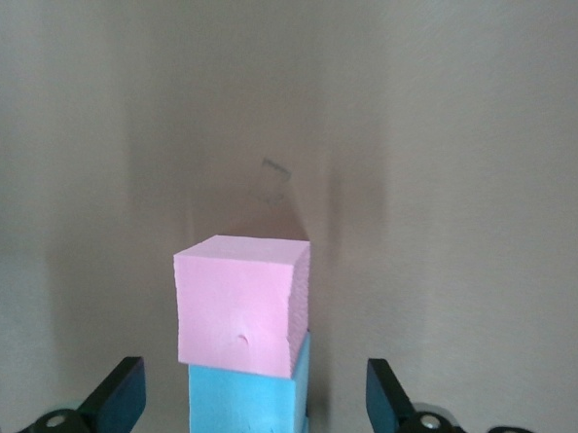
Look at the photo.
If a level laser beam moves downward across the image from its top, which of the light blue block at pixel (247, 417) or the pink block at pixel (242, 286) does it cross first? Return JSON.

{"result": "the pink block"}

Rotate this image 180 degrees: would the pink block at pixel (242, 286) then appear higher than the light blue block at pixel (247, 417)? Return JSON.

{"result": "no"}

